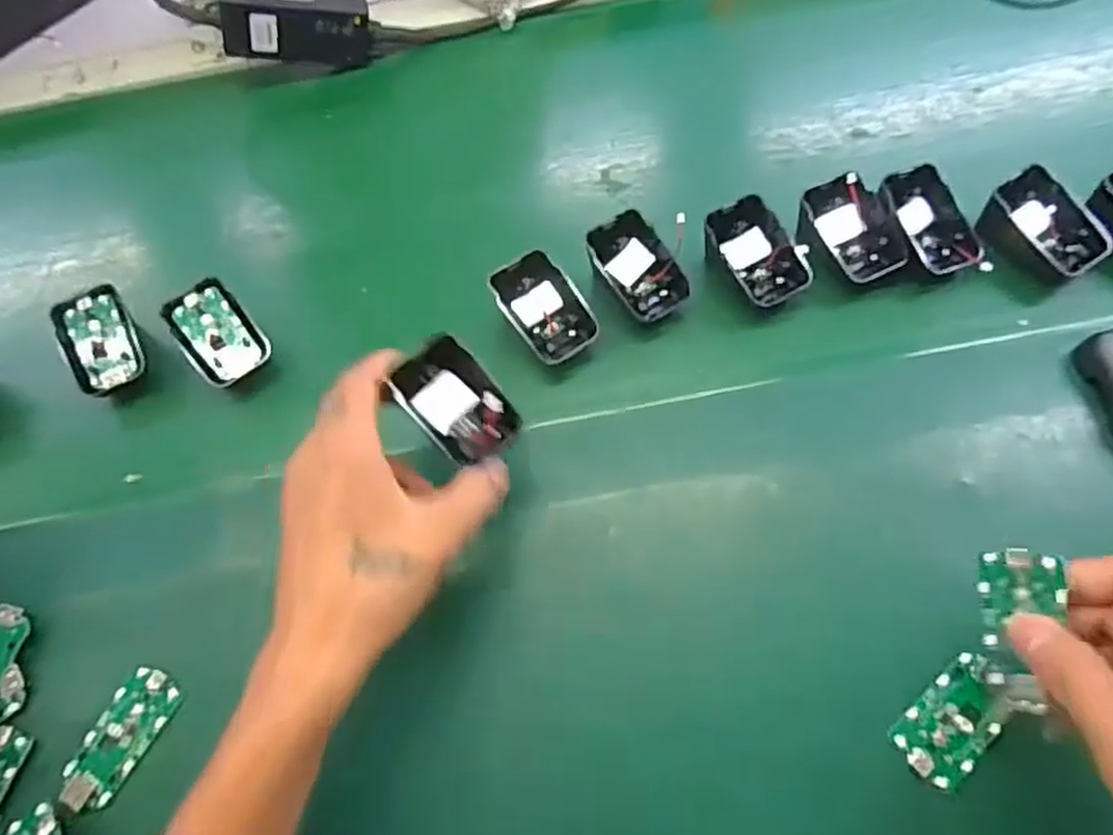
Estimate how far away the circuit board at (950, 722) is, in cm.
33.0
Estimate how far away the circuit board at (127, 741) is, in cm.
35.4
